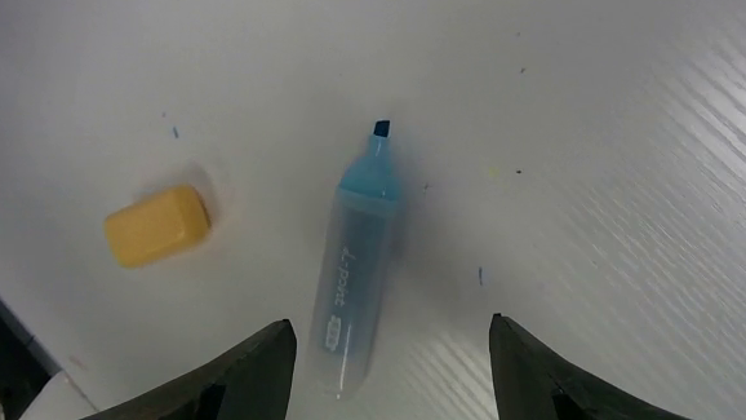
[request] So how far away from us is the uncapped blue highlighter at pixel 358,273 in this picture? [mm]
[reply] 182 mm.
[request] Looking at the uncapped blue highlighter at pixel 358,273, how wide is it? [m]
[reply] 0.024 m.
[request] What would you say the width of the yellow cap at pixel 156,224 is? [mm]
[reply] 24 mm.
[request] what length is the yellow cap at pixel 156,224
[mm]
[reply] 42 mm.
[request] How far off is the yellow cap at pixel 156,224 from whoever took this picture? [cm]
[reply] 19.5 cm.
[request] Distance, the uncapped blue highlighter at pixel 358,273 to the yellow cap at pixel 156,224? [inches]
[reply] 3.2 in.
